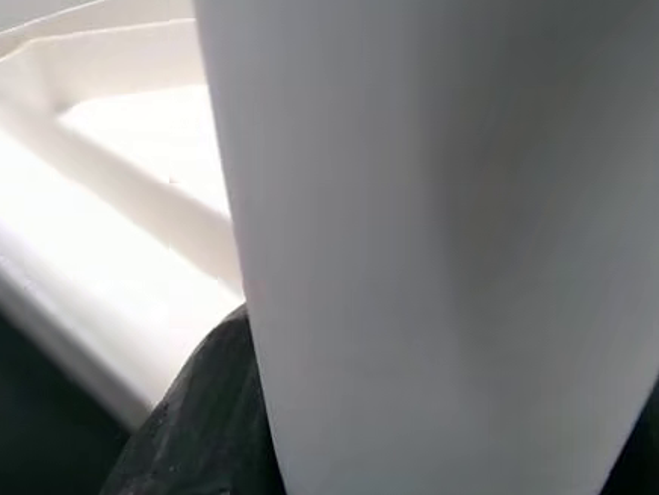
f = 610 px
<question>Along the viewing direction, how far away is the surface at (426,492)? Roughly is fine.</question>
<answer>It's roughly 6 cm from the lens.</answer>
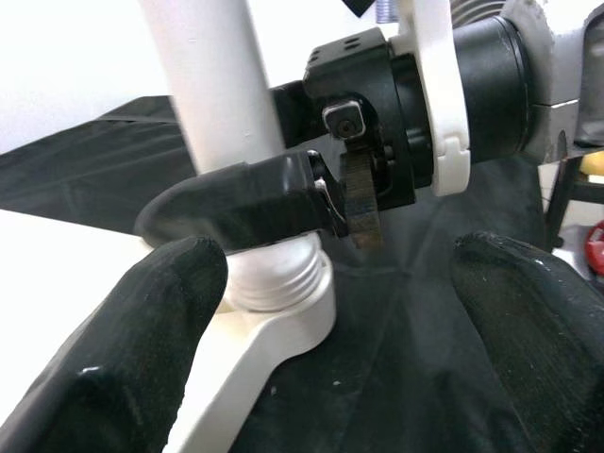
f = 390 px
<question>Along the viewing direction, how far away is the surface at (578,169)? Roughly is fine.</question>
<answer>It's roughly 75 cm from the lens.</answer>
